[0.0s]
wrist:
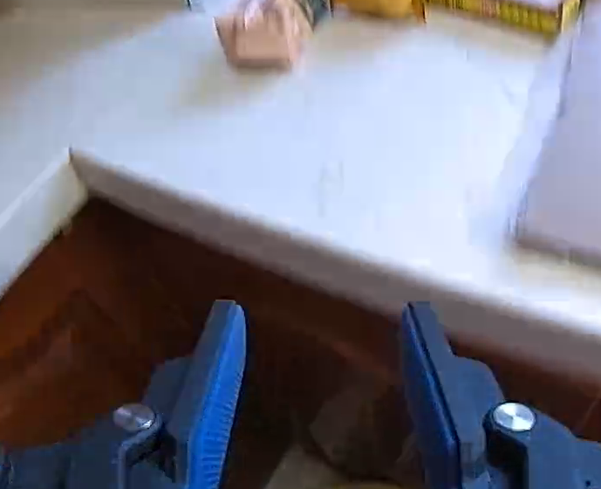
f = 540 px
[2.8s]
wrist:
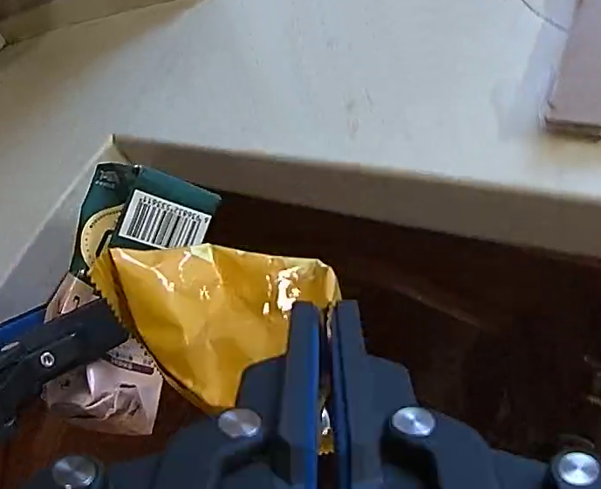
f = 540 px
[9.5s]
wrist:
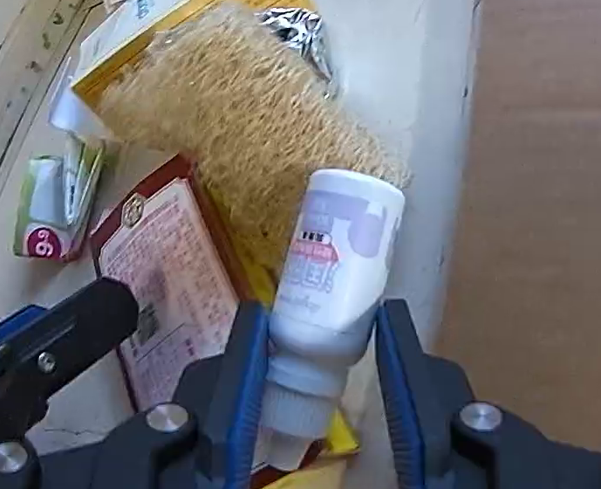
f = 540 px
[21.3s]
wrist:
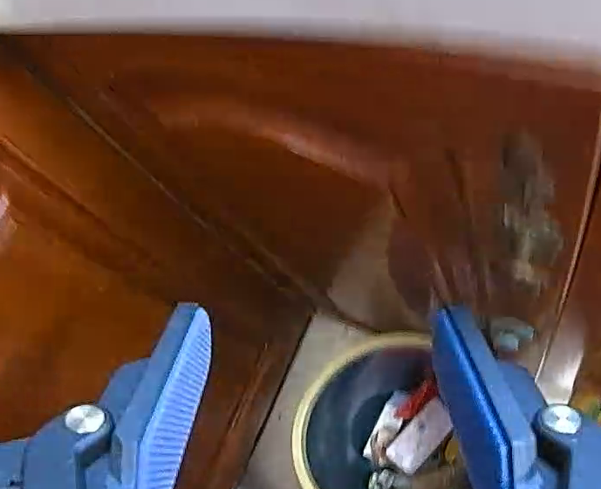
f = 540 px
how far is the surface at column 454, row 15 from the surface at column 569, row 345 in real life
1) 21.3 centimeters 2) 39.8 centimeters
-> 2)
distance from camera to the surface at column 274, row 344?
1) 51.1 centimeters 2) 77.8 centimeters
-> 2)
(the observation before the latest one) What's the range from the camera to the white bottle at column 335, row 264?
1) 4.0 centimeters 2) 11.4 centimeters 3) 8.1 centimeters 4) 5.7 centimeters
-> 2)
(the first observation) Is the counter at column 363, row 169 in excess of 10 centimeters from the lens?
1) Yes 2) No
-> 1)
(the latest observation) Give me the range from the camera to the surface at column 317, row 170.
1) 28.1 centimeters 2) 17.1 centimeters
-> 1)
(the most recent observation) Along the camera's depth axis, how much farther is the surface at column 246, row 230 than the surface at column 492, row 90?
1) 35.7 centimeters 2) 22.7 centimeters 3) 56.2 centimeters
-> 1)
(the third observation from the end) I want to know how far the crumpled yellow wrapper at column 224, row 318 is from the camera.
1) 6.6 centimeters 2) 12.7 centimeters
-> 2)
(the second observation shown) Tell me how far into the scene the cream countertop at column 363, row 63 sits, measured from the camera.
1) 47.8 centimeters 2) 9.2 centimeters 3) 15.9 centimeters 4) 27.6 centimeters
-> 4)
